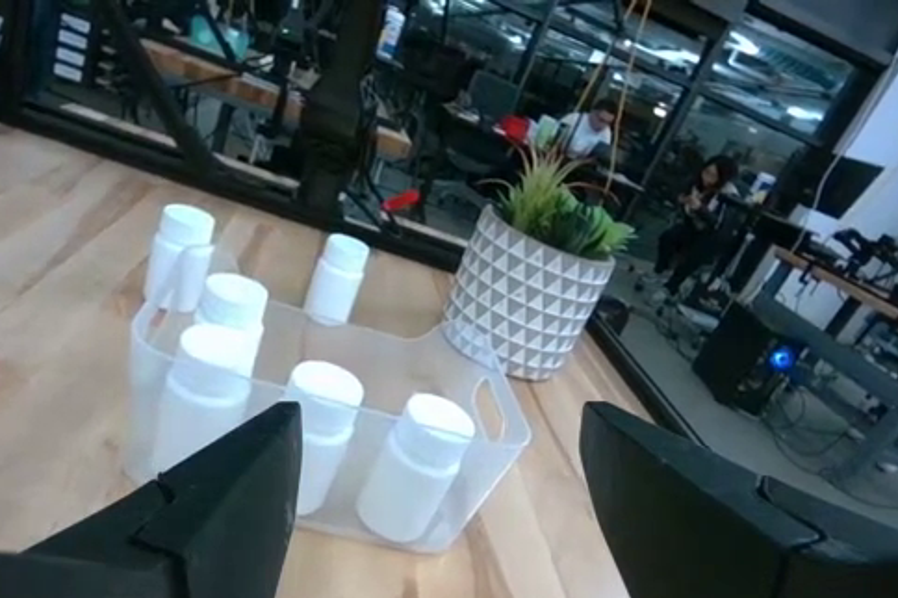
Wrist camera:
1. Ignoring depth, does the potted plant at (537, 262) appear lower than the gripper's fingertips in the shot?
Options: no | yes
no
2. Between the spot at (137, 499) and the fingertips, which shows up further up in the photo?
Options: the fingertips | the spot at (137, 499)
the fingertips
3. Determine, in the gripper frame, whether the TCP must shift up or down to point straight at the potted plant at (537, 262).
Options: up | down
down
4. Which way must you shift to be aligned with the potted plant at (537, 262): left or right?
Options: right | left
right
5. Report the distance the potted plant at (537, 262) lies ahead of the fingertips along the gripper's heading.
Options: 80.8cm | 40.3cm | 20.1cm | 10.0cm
40.3cm
